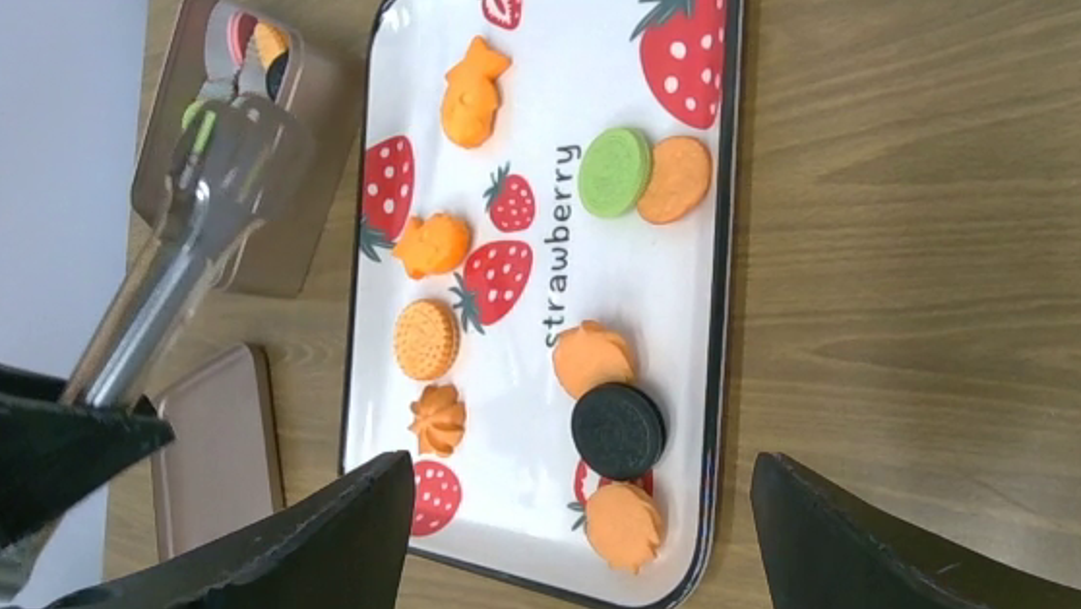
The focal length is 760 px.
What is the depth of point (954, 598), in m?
0.074
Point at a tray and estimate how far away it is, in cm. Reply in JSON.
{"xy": [655, 282], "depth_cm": 36.2}
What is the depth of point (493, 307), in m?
0.429
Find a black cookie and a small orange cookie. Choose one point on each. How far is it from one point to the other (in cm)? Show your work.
Black cookie: at (617, 421), depth ~ 34.7 cm
Small orange cookie: at (427, 330), depth ~ 44.4 cm
Gap across the image ~ 11.6 cm
Depth gap = 44.4 - 34.7 = 9.7 cm
Straight-line distance = sqrt(gap across the image**2 + depth gap**2) = sqrt(11.6**2 + 9.7**2) = 15.1 cm
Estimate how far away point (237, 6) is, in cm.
55.9
